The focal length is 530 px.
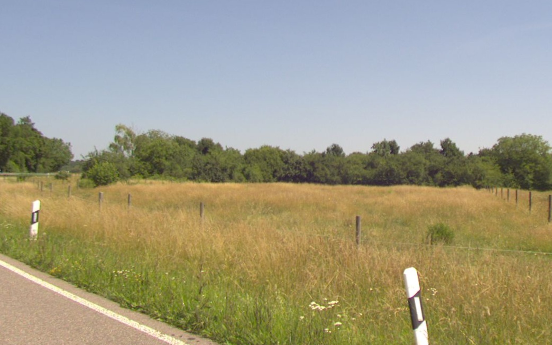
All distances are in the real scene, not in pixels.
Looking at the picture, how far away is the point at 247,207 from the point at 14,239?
75.3ft

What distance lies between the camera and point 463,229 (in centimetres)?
2549

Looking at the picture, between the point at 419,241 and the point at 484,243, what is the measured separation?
306 cm

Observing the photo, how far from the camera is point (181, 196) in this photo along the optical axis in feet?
138

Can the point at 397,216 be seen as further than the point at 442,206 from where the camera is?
No

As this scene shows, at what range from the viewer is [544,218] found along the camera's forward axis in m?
23.2

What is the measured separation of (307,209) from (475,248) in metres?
16.6

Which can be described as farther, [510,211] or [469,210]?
[510,211]

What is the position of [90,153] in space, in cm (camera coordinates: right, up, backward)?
(-2763, 289, -8223)

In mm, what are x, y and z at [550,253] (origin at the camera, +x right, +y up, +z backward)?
(8773, -2525, -16242)

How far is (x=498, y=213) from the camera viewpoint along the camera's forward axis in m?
32.3

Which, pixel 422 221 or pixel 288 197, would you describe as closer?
pixel 422 221

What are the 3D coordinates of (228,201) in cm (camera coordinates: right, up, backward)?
(-330, -196, -3833)

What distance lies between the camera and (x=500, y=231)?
22.2 meters

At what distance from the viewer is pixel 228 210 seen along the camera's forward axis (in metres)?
30.2

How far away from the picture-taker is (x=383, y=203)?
43.5 metres

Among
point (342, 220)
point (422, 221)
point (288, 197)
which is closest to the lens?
point (342, 220)

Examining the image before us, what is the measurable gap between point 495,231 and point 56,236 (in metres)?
18.4

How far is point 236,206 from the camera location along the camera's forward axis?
106 feet

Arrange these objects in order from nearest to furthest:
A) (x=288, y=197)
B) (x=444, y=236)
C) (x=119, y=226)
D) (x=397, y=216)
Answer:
1. (x=119, y=226)
2. (x=444, y=236)
3. (x=397, y=216)
4. (x=288, y=197)

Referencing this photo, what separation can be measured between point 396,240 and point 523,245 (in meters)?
4.66

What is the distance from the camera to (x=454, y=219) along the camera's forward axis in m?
29.1

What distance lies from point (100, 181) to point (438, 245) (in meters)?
52.3
